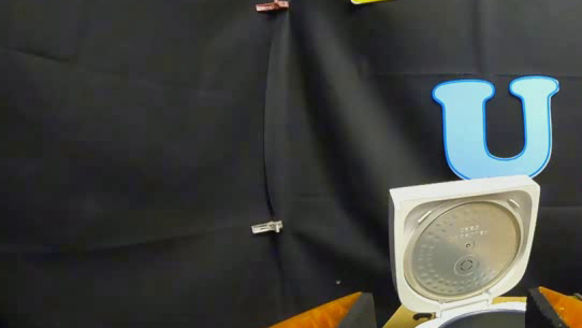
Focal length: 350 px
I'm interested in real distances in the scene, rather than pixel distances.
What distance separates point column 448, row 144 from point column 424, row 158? roughly 3.1 inches
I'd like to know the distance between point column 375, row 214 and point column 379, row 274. roughly 8.6 inches
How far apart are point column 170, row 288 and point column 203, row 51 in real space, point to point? roughly 26.1 inches
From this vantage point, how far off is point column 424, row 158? roughly 33.8 inches
